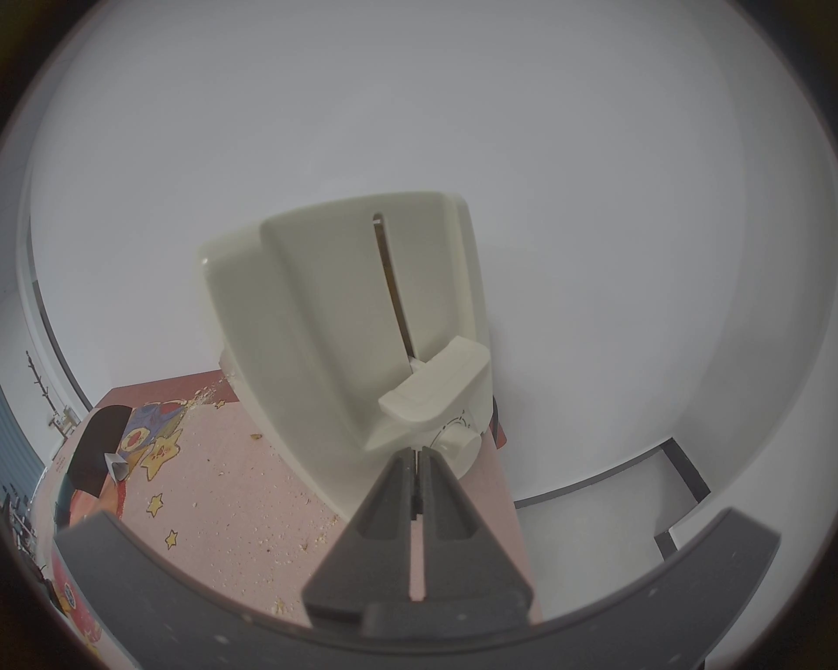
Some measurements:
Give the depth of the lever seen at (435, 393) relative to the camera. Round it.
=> 8cm
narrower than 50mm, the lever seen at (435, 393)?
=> Yes
